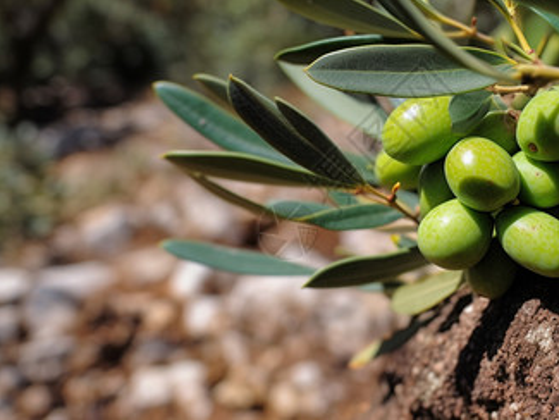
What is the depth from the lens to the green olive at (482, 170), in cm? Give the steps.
Edges: (444, 174), (519, 174)
Actual span parallel to the image plane ≈ 2.2 cm
Span in pixels = 519 - 444 = 75 px
Focal length ≈ 850 px
Distance from the camera = focal length × actual span / span in pixels = 850 × 2.2 / 75 = 24.9 cm
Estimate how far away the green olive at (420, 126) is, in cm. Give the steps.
Edges: (380, 136), (460, 136)
Actual span parallel to the image plane ≈ 2.4 cm
Span in pixels = 460 - 380 = 80 px
Distance from the camera = focal length × actual span / span in pixels = 850 × 2.4 / 80 = 25.5 cm
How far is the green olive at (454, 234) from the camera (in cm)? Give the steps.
Edges: (417, 234), (492, 234)
Actual span parallel to the image plane ≈ 2.3 cm
Span in pixels = 492 - 417 = 75 px
Distance from the camera = focal length × actual span / span in pixels = 850 × 2.3 / 75 = 26.1 cm
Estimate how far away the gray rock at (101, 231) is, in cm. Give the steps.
Edges: (77, 228), (132, 228)
Actual span parallel to the image plane ≈ 10.2 cm
Span in pixels = 132 - 77 = 55 px
Distance from the camera = focal length × actual span / span in pixels = 850 × 10.2 / 55 = 157.6 cm
